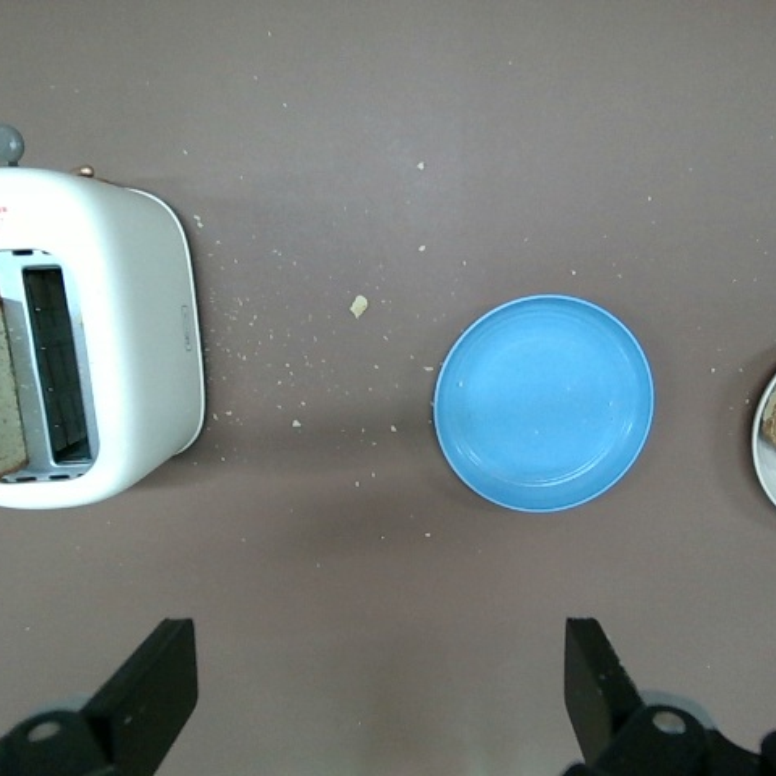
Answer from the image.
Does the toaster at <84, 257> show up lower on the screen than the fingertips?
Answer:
no
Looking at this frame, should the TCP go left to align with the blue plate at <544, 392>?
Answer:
no
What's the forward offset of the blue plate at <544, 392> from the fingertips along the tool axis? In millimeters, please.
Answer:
about 420 mm
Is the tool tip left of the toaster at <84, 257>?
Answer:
no
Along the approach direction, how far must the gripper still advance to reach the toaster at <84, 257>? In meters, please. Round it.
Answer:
about 0.24 m
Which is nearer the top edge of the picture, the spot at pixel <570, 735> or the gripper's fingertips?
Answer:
the gripper's fingertips
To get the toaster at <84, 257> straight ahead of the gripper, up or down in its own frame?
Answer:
up
